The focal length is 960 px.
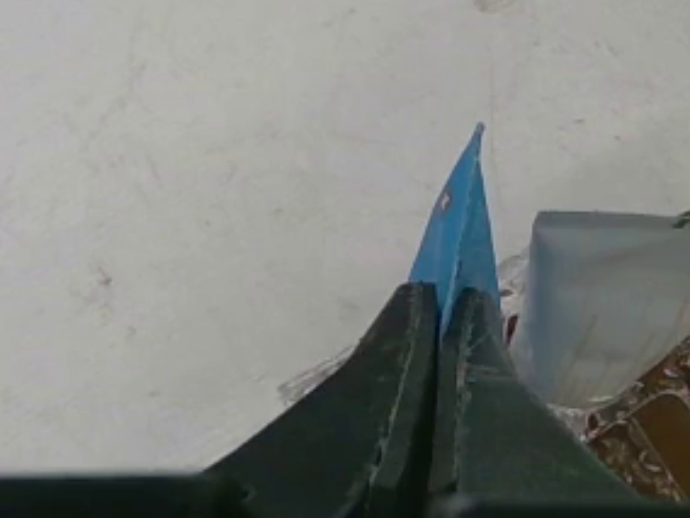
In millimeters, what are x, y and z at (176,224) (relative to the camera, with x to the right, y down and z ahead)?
(-62, -13, 369)

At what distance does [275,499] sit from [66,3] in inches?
14.33

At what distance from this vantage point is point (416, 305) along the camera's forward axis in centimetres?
13.3

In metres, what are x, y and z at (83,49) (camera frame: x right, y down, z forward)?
(-0.103, -0.084, 0.392)

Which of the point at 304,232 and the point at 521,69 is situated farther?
the point at 521,69

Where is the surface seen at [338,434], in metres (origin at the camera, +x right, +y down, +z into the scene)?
(0.000, 0.016, 0.090)

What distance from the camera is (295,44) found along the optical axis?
39.4cm

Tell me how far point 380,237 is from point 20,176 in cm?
13.6

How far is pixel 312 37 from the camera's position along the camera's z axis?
0.395 m

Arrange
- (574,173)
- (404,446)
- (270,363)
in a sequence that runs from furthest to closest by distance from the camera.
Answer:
(574,173) → (270,363) → (404,446)

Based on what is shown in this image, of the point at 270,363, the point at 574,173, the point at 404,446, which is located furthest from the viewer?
the point at 574,173

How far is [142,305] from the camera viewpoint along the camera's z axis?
358 millimetres

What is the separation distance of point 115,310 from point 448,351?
0.262 meters

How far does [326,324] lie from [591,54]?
16.1 cm

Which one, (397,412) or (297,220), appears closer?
(397,412)

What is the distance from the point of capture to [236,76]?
0.389m

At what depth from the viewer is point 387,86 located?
388mm

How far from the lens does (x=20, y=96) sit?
38.6 cm

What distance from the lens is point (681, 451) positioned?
0.784ft

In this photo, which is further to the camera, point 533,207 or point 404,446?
point 533,207

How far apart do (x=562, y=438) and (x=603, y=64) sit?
1.097ft

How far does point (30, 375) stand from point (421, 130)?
169 millimetres

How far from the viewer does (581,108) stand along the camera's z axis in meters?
0.385
